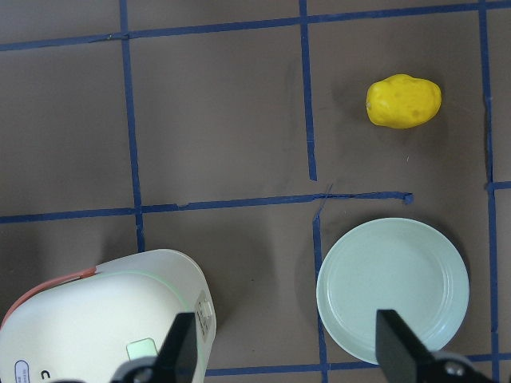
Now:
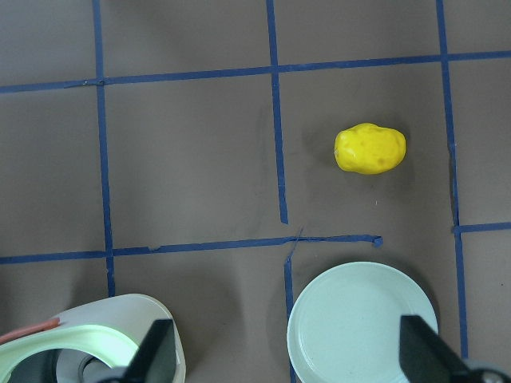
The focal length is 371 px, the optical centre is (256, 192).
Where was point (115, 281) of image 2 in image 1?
[144, 237]
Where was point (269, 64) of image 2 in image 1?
[298, 14]
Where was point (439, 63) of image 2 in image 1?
[476, 12]
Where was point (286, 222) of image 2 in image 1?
[315, 179]
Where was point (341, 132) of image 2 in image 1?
[374, 84]
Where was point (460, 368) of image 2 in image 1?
on the gripper
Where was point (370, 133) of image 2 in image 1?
[404, 84]
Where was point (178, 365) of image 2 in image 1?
[210, 316]
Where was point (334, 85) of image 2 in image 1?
[366, 36]
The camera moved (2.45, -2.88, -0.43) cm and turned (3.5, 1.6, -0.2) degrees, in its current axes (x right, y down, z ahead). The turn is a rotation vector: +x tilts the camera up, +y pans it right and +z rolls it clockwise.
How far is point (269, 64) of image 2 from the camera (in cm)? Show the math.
Match in image 1: (298, 14)
Lens distortion: small
With the camera's turn undone = (298, 14) rotated by (-3.5, -1.6, 0.2) degrees = (287, 42)
Parallax in y = 42 - 64 = -22 px
Pixels from centre = 42 - 192 = -150 px
Depth = (focal length * move down - pixels from centre * move ahead) / parallax = (371 * (-2.88) - (-150) * (-0.43)) / (-22) = (-1068.48 - 64.5) / (-22) = -1132.98 / (-22) = 51.5 cm
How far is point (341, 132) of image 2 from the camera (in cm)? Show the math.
Match in image 1: (374, 84)
Lens distortion: small
With the camera's turn undone = (374, 84) rotated by (-3.5, -1.6, 0.2) degrees = (361, 109)
Parallax in y = 109 - 132 = -23 px
Pixels from centre = 109 - 192 = -83 px
Depth = (focal length * move down - pixels from centre * move ahead) / parallax = (371 * (-2.88) - (-83) * (-0.43)) / (-23) = (-1068.48 - 35.69) / (-23) = -1104.17 / (-23) = 48.0 cm
